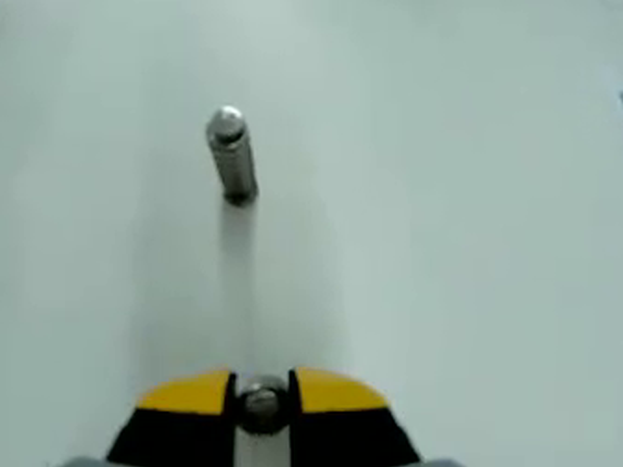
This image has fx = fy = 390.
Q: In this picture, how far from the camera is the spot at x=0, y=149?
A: Looks like 17.5 cm.
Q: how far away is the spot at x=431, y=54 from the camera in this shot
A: Approximately 22.3 cm.
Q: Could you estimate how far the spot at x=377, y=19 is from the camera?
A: It's 23.0 cm away.
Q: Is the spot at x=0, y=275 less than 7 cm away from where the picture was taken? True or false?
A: False.
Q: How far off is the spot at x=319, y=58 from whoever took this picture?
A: I'd say 21.3 cm.
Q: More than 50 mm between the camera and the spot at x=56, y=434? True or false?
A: True.
